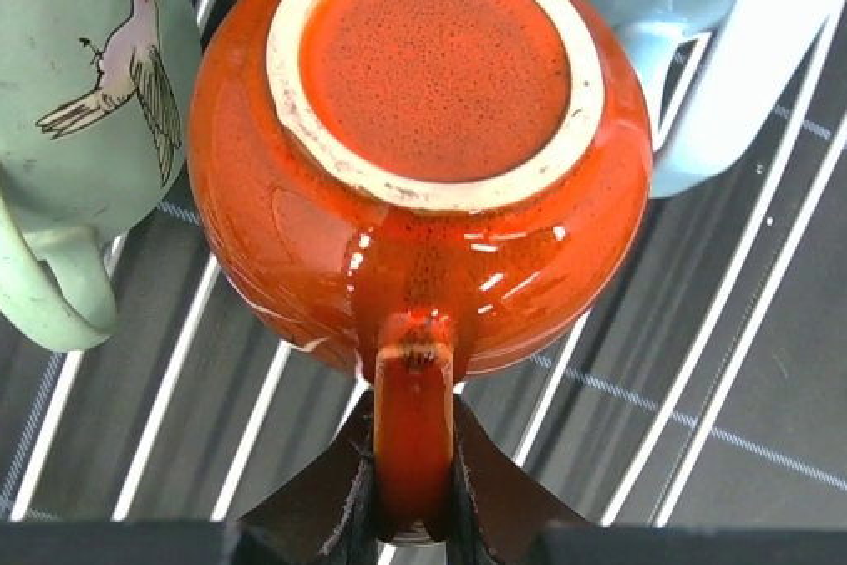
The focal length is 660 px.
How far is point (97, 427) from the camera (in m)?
0.207
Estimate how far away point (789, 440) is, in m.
0.236
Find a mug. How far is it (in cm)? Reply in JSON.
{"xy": [418, 154], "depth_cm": 10.4}
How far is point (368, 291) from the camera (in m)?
0.108
